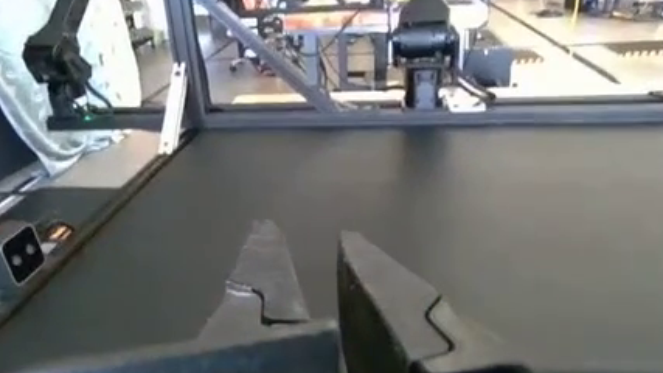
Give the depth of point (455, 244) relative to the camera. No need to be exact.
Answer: Estimated at 47 centimeters.
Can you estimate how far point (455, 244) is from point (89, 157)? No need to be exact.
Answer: Estimated: 309 centimeters.
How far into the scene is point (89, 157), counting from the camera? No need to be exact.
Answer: About 307 centimeters.
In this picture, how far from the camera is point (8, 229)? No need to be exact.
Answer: Looks like 42 centimeters.
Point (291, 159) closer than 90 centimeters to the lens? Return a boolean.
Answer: True
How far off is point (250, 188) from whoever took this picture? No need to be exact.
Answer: The depth is 59 centimeters.
